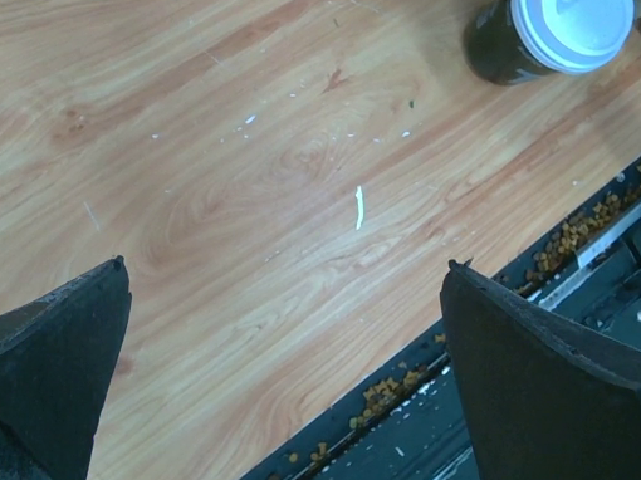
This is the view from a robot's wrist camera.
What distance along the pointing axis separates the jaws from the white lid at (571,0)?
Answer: Roughly 25.3 cm.
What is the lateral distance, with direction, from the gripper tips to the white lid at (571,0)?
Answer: 18.8 cm right.
